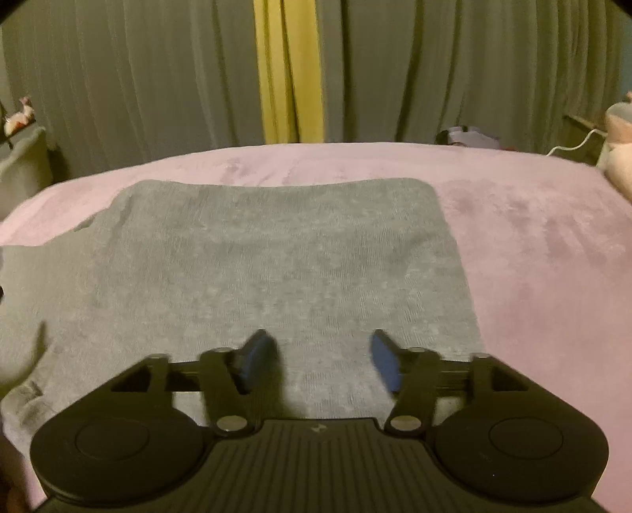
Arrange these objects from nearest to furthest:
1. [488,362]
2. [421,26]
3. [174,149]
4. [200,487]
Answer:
[200,487]
[488,362]
[421,26]
[174,149]

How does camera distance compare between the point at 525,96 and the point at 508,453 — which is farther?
the point at 525,96

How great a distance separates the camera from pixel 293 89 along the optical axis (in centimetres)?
97.6

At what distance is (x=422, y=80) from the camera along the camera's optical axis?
0.911 meters

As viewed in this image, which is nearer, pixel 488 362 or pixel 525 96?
pixel 488 362

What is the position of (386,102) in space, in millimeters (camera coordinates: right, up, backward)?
(258, 642, -972)

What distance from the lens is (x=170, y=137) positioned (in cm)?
109.4

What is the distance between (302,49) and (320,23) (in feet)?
0.415

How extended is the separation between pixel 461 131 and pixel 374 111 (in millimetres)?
365

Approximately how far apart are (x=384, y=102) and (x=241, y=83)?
0.558m

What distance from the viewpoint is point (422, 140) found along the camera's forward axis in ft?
3.511

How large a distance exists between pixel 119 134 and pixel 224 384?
60.38 inches

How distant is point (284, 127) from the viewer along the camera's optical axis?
105.1cm

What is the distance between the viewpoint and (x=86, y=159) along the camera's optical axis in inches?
44.78

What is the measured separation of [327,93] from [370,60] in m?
0.215

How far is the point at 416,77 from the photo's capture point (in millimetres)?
908

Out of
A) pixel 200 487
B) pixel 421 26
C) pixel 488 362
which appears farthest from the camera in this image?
pixel 421 26

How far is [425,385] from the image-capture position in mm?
74

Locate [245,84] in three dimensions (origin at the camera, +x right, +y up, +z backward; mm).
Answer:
(-286, 715, -943)

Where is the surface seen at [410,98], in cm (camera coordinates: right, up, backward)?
(35.7, 66.7, -96.7)

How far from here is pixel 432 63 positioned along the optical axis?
0.856 meters

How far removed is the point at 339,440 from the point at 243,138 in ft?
4.052

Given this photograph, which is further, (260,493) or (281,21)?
(281,21)
